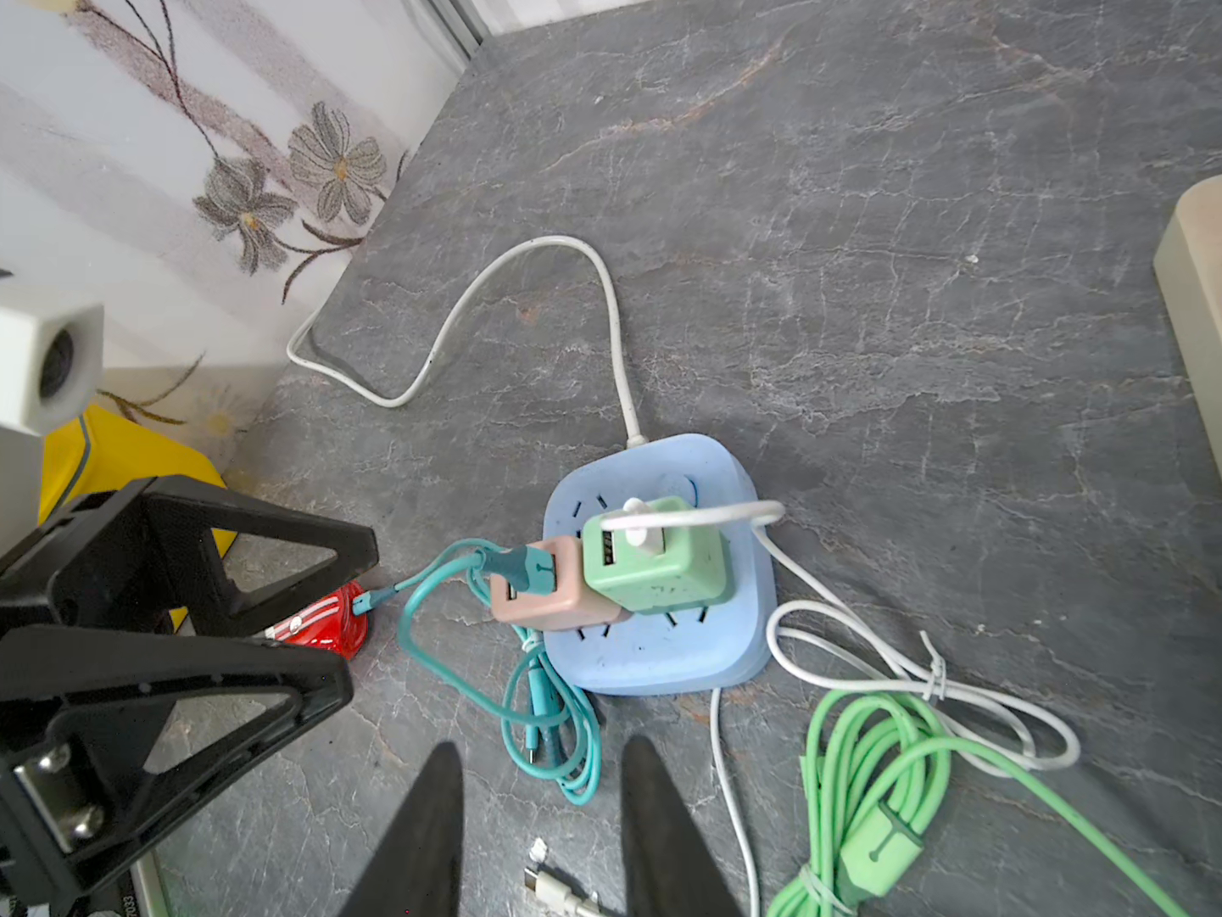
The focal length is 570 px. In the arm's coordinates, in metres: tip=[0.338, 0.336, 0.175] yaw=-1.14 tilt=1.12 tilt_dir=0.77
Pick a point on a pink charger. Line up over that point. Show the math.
Pink charger: pixel (566, 609)
Going straight down, the gripper lands at: (782, 807)
Error right in the picture ≈ -0.045 m
Error up in the picture ≈ 0.056 m
Picture right, in the arm's axes = (cos(yaw), sin(yaw)) = (cos(-1.14), sin(-1.14)) = (0.418, -0.909)
Picture up, in the arm's axes = (-sin(yaw), cos(yaw)) = (0.909, 0.418)
Move = error right × picture right + error up × picture up = -0.045 × (0.418, -0.909) + 0.056 × (0.909, 0.418) = (0.032, 0.064) m
New position = tip + move = (0.338, 0.336) + (0.032, 0.064) = (0.370, 0.400) m
Distance to move = √(0.032² + 0.064²) = 0.072 m
Lined up already (within 0.02 m)? 0.072 ≥ 0.02, so no
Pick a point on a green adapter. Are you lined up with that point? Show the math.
Green adapter: pixel (668, 574)
Going straight down, the gripper lands at: (782, 807)
Error right in the picture ≈ -0.005 m
Error up in the picture ≈ 0.059 m
Picture right, in the arm's axes = (cos(yaw), sin(yaw)) = (cos(-1.14), sin(-1.14)) = (0.418, -0.909)
Picture up, in the arm's axes = (-sin(yaw), cos(yaw)) = (0.909, 0.418)
Move = error right × picture right + error up × picture up = -0.005 × (0.418, -0.909) + 0.059 × (0.909, 0.418) = (0.052, 0.029) m
New position = tip + move = (0.338, 0.336) + (0.052, 0.029) = (0.390, 0.365) m
Distance to move = √(0.052² + 0.029²) = 0.060 m
Lined up (within 0.02 m)? 0.060 ≥ 0.02, so no
